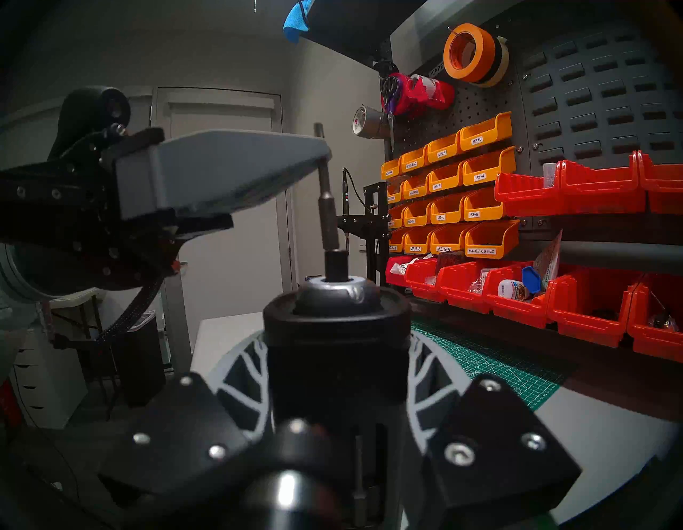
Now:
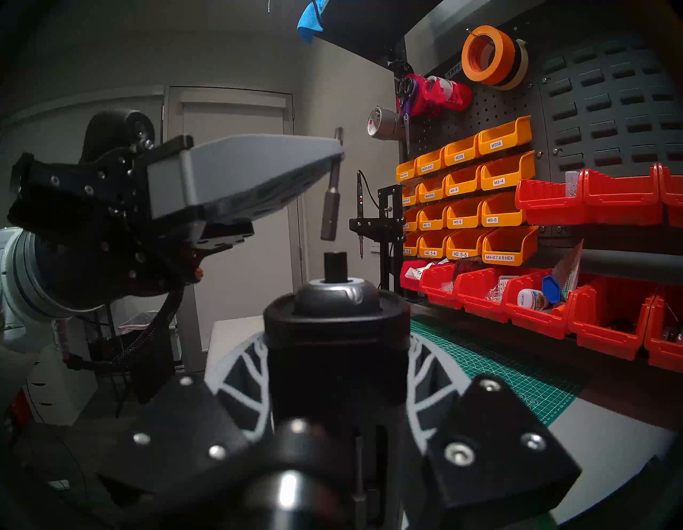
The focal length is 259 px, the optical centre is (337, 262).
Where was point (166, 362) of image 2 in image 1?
[155, 366]
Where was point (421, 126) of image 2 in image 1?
[406, 125]
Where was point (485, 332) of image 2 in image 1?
[469, 326]
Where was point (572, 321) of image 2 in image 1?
[552, 309]
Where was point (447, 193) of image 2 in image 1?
[430, 189]
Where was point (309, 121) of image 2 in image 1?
[296, 121]
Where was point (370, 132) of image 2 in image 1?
[356, 130]
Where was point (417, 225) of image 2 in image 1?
[402, 222]
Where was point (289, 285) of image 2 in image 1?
[279, 285]
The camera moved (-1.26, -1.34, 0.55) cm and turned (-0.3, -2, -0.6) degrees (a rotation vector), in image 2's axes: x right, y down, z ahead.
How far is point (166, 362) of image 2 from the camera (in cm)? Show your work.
In image 1: (155, 366)
Lens distortion: too large to triangulate
Depth by eye ≈ 174.7 cm
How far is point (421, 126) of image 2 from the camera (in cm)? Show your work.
In image 1: (406, 125)
Lens distortion: small
With the camera's turn undone = (406, 125) rotated by (0.3, 2, 0.6) degrees = (417, 123)
Shift in x = 417 - 421 = -4 px, too small to triangulate
Depth by eye ≈ 76.5 cm
